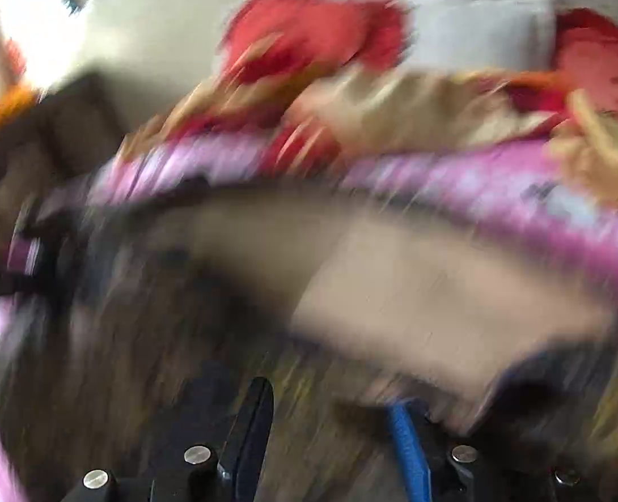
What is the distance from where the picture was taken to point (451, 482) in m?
0.062

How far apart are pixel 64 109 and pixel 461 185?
70.12 inches

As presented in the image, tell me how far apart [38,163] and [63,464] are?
2.282 metres

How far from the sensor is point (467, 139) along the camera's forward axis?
0.248 m

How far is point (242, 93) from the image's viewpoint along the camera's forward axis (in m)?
0.317

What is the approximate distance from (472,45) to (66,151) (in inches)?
85.29

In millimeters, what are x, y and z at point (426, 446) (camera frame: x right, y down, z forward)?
(29, 48, 73)

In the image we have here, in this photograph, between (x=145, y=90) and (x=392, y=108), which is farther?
(x=145, y=90)

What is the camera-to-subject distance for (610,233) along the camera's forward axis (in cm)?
14.4

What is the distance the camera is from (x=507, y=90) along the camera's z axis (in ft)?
0.883

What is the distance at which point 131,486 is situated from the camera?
61 mm

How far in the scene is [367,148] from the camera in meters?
0.252

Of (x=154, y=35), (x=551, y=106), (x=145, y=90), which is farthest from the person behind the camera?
(x=145, y=90)

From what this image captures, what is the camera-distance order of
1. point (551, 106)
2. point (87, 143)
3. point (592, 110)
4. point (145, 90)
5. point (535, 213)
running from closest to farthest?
point (535, 213) < point (592, 110) < point (551, 106) < point (145, 90) < point (87, 143)

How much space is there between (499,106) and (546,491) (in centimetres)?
28.7

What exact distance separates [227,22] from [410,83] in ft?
2.521

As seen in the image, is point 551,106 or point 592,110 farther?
point 551,106

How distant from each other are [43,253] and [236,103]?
0.772 ft

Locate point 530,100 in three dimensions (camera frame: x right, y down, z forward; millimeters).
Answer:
(199, -147, 254)

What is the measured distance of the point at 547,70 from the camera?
483 mm

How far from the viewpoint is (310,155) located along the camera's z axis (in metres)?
0.266

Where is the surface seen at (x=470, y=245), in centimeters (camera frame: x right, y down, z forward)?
(8.0, -0.5, 16.1)
